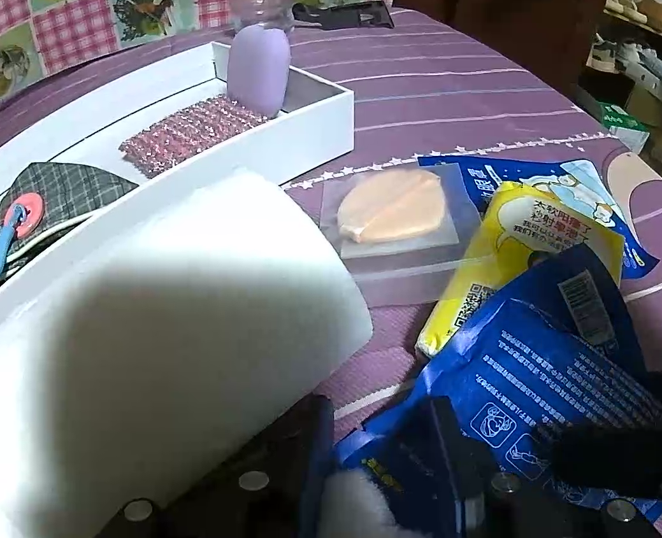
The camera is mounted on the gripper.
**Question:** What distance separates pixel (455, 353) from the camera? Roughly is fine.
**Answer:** 12cm

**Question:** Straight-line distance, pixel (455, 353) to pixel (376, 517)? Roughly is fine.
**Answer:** 6cm

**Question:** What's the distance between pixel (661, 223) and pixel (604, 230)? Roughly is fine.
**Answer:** 10cm

